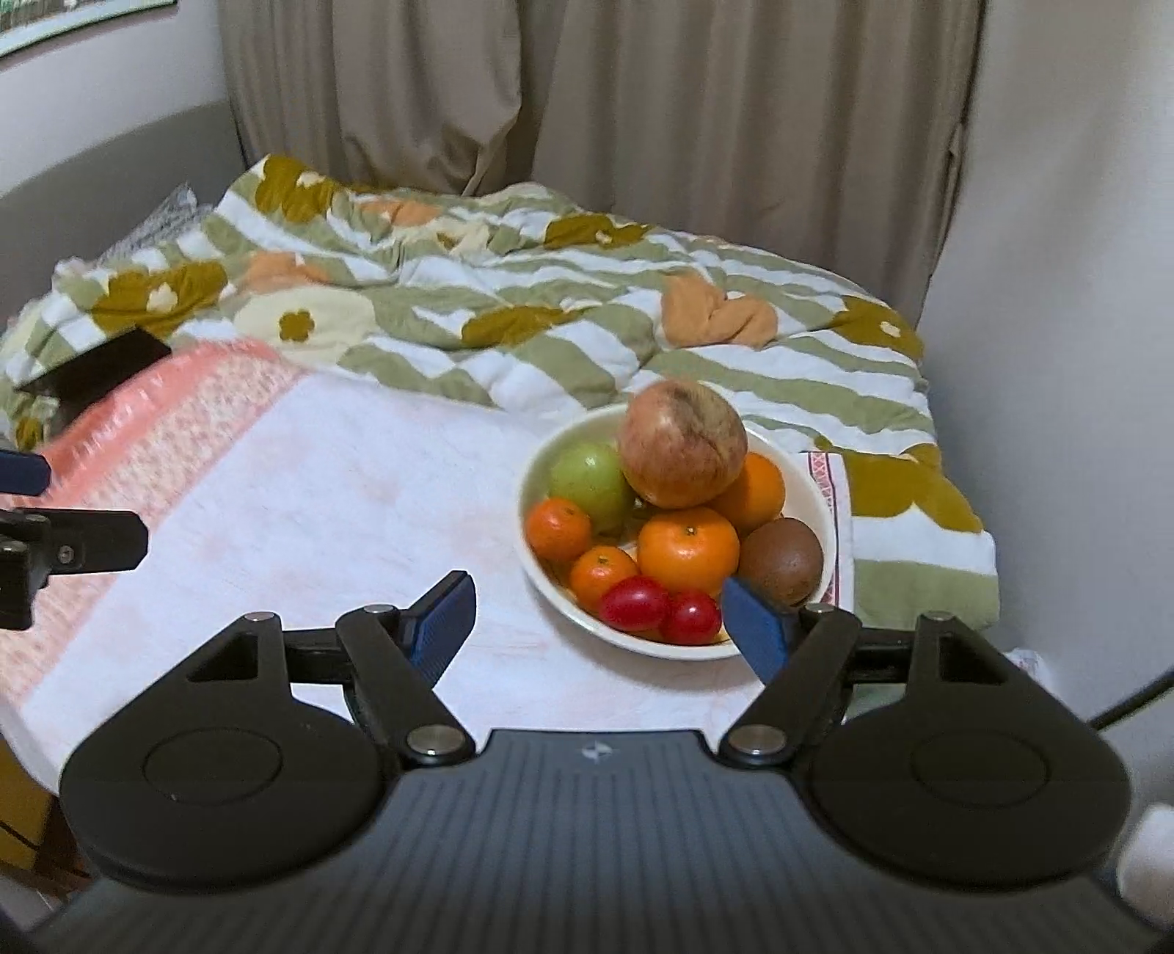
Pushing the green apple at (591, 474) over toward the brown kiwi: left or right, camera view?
Right
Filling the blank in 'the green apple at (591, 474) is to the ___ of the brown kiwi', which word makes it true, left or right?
Left
